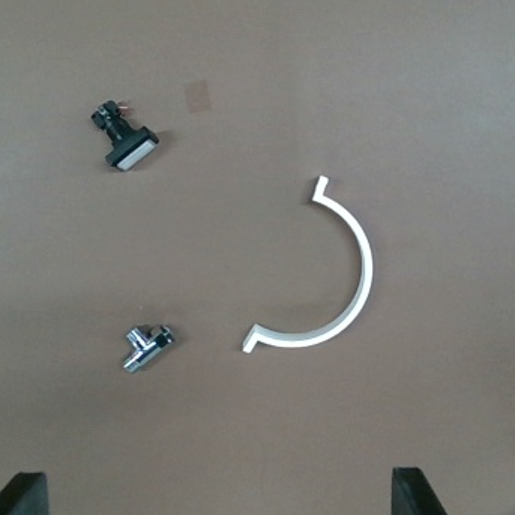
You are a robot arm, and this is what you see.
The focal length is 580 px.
Q: Along the direction of approach, how far does the small black component @ 132,143 lie ahead of the tips?
A: 41.1 centimeters
Q: How far laterally do the gripper fingers have to travel to be aligned with the small black component @ 132,143?
A: 11.3 centimeters to the left
Q: Is moving up or moving down in the wrist cam view what aims the gripper at the small black component @ 132,143?
A: up
